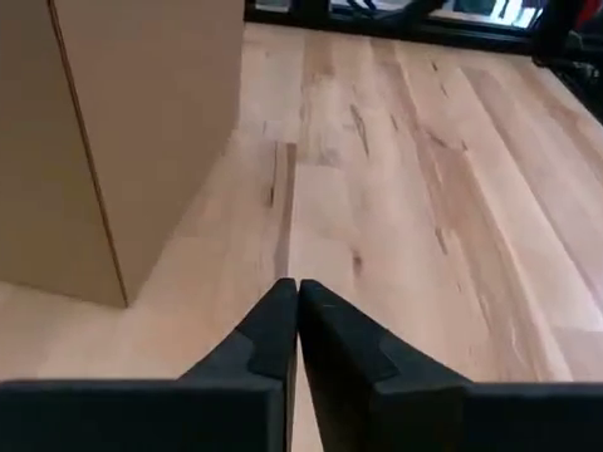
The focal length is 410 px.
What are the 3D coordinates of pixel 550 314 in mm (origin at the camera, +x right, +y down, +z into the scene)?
(164, 59, 282)

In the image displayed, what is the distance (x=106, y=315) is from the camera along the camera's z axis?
227mm

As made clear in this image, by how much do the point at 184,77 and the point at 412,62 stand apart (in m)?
0.437

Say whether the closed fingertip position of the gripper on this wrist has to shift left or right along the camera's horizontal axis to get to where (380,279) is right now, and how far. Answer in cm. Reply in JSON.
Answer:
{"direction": "right", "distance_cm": 5.2}

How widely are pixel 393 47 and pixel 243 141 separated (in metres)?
0.354

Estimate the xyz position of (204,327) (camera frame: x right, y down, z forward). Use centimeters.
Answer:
(-5.7, 5.9, 23.3)

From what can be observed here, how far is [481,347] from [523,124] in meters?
0.327

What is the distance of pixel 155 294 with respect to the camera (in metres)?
0.244

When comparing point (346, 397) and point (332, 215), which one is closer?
point (346, 397)

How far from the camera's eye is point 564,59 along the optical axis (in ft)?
2.164

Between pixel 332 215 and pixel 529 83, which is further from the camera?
pixel 529 83

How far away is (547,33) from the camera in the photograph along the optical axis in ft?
2.105

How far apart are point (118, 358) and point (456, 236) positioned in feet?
0.834

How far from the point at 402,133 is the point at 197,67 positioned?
0.813 feet

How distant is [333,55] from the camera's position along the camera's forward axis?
0.558 m

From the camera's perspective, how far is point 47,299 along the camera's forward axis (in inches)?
8.96

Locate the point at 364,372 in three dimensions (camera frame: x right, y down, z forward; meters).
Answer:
(0.009, 0.022, 0.061)

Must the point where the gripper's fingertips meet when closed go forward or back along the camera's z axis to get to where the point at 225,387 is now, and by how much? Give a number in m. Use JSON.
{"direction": "back", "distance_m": 0.076}

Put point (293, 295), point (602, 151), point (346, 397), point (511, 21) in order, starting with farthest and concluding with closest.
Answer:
point (511, 21)
point (602, 151)
point (293, 295)
point (346, 397)

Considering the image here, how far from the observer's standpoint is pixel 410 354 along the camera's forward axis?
6.7 centimetres

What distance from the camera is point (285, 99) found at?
44.7 cm

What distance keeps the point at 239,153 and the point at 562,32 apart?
1.844ft

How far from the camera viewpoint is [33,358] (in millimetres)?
202

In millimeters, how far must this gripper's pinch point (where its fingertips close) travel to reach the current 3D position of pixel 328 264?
175

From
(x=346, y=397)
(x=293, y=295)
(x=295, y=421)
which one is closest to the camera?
(x=346, y=397)

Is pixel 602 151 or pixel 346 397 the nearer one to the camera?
pixel 346 397

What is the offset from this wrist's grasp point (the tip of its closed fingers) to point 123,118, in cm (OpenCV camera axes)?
(-7.6, -6.6, 5.7)
